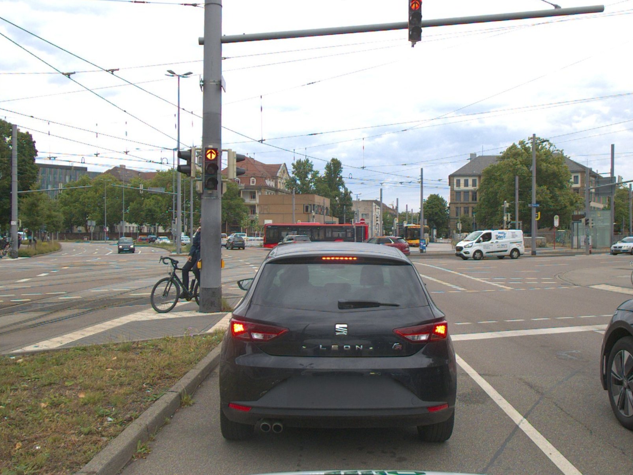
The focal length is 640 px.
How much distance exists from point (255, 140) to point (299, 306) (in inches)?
937

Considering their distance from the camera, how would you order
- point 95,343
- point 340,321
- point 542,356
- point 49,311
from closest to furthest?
point 340,321 → point 542,356 → point 95,343 → point 49,311

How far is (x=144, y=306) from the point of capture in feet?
47.7

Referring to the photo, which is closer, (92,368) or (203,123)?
(92,368)

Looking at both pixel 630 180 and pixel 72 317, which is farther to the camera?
pixel 630 180

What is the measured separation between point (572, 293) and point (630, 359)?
48.9 ft

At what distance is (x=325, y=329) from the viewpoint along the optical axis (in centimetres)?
415

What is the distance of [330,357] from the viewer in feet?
13.5

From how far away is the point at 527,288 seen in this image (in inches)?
824

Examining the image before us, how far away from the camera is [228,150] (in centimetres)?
1310

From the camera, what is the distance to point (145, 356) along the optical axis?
25.2 feet

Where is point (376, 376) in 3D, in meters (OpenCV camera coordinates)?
(0.39, 0.86, 4.14)

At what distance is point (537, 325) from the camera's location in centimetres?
1162

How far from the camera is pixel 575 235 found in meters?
72.2

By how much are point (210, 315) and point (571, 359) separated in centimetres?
706

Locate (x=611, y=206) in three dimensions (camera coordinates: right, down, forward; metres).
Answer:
(25.61, -2.61, 54.60)

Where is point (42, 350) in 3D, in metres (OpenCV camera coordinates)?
(-3.70, 1.45, 8.80)

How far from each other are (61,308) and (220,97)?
5.89 m

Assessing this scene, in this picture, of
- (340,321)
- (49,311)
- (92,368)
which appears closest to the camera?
(340,321)

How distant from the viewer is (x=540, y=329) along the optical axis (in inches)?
434

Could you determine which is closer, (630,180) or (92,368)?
(92,368)

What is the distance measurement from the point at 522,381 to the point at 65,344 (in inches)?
246

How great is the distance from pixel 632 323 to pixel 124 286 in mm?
18326
